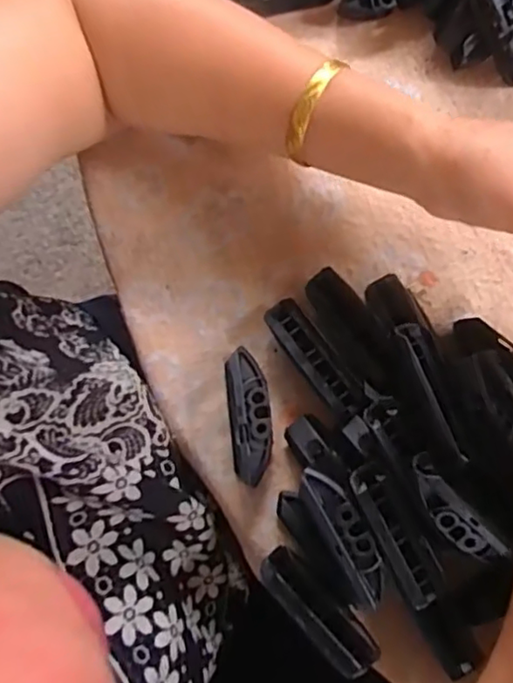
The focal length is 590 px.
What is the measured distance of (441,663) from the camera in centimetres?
30.8

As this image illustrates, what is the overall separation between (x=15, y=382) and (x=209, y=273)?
125mm

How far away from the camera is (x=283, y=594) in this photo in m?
0.315

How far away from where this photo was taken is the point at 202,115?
0.994 feet

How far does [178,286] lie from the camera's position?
0.355 metres

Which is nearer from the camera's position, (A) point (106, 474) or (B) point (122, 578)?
(A) point (106, 474)

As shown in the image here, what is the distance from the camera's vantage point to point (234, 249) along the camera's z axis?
352mm

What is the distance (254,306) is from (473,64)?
0.201 m

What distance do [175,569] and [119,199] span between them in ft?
0.705

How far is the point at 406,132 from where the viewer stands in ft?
0.807

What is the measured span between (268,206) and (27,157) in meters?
0.127

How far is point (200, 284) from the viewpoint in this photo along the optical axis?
353 millimetres

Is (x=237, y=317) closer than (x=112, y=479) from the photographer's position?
No

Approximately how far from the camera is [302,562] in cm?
31.6

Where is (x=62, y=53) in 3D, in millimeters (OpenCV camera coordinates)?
(-91, -142, 295)

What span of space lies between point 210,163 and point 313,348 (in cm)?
12.9

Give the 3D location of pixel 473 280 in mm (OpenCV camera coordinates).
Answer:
(127, -36, 326)

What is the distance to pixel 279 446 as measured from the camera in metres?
0.337

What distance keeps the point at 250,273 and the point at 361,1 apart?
0.592 feet

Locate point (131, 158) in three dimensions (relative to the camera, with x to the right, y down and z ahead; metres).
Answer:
(-0.071, -0.111, 0.360)
